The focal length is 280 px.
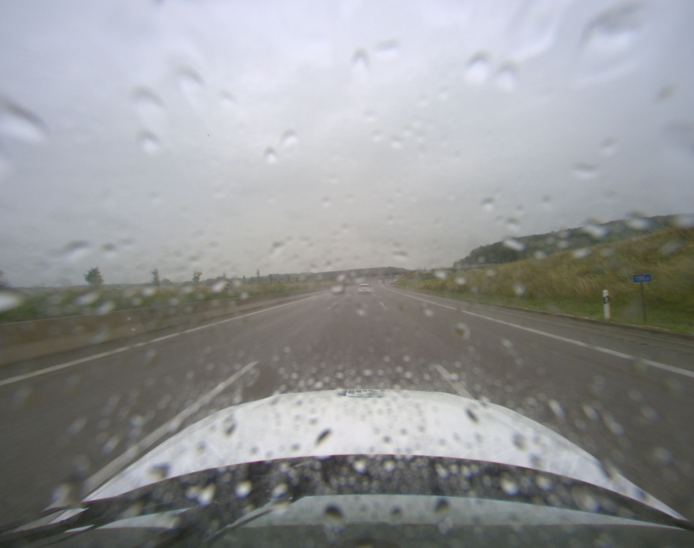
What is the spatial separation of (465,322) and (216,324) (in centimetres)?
956

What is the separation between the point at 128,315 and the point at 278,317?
5.72 meters

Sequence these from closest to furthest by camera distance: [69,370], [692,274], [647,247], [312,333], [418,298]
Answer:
[69,370] → [312,333] → [692,274] → [647,247] → [418,298]

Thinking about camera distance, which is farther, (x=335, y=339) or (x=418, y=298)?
(x=418, y=298)

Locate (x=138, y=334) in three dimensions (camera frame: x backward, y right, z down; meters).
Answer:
(-8.93, -6.37, 1.85)

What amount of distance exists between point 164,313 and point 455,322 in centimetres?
1059

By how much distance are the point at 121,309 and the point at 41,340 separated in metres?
2.78

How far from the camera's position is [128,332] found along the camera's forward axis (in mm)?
8782

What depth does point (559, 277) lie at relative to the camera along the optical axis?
708 inches

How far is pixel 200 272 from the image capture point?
56.1 meters

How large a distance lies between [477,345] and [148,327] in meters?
10.1

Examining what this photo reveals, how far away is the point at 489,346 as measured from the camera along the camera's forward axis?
647 cm

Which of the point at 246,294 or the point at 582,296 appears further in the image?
the point at 246,294

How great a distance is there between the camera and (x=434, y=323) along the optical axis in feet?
32.3

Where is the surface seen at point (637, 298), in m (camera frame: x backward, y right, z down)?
(-11.65, 12.50, 1.03)

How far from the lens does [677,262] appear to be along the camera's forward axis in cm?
1128

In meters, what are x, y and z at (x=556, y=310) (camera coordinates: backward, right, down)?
(-12.95, 9.92, 1.71)

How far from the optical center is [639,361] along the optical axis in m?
5.00

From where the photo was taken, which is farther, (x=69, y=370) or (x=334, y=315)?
(x=334, y=315)

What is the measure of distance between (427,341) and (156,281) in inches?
1956

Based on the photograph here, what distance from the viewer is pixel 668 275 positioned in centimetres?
1152

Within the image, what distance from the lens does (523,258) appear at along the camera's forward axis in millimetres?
25760

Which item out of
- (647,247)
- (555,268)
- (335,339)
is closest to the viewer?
(335,339)
